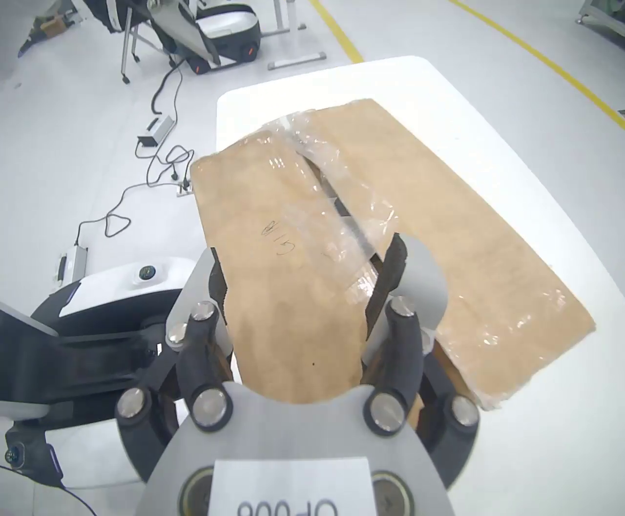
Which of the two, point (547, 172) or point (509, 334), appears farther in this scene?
point (547, 172)

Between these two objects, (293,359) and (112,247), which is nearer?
(293,359)

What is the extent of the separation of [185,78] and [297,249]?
92.62 inches

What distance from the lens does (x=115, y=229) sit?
1.23 meters

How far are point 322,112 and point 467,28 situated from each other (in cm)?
275.2

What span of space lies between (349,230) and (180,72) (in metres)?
2.48

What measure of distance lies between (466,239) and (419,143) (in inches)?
4.66

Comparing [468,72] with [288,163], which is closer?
[288,163]

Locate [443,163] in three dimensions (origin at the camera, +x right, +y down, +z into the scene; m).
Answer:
(0.139, -0.085, 0.223)

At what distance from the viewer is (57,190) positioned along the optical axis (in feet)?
4.66

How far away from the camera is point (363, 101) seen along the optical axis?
11.04 inches

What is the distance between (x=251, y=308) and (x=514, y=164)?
20.74 inches

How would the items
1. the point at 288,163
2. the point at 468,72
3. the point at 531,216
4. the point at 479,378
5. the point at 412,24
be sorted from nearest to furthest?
the point at 479,378, the point at 288,163, the point at 531,216, the point at 468,72, the point at 412,24

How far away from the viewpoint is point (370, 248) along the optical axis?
0.19 metres

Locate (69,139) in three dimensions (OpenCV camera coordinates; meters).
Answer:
(-1.754, -0.828, 1.653)

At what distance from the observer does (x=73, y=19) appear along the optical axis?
9.435 feet

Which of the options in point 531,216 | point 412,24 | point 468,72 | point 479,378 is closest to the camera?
point 479,378

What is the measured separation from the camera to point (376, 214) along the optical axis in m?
0.20

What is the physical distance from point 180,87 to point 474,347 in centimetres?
236.4

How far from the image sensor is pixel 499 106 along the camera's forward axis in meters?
1.36

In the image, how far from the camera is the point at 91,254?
3.840 feet

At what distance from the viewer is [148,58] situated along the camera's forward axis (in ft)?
6.83

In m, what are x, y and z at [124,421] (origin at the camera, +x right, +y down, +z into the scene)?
(-0.050, 0.049, 0.063)
